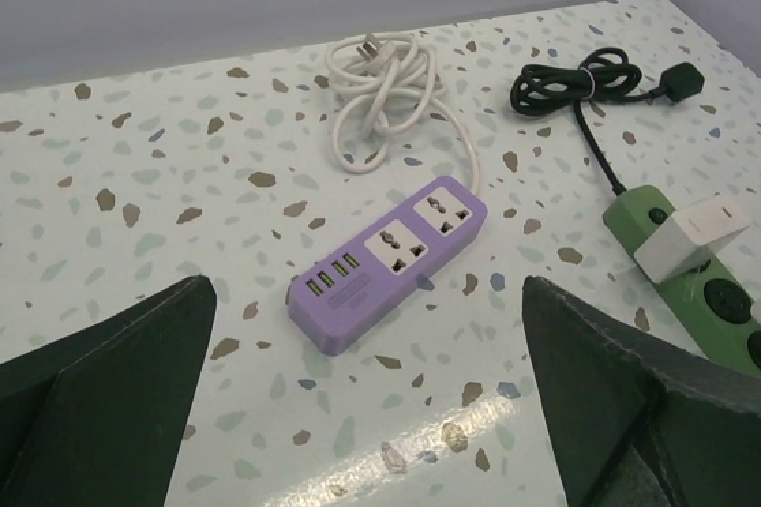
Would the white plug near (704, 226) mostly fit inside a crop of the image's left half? no
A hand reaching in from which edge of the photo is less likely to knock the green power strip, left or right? left
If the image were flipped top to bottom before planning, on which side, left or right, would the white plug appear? right
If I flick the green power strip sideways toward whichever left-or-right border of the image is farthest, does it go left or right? left
